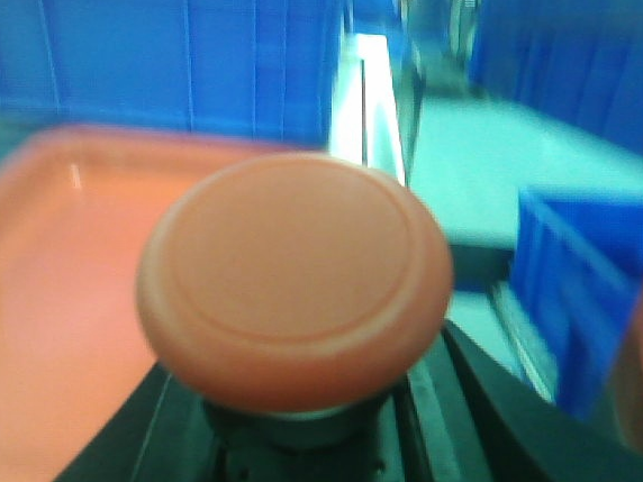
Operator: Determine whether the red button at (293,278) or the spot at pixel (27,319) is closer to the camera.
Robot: the red button at (293,278)
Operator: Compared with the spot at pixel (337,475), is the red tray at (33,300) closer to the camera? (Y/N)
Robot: N
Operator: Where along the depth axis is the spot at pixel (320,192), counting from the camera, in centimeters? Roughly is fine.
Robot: ~8 centimeters
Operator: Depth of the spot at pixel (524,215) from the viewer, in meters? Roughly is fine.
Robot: ~0.89 meters
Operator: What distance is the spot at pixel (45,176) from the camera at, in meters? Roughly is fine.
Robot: ~0.45 meters
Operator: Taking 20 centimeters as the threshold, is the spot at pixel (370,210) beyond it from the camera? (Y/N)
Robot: N
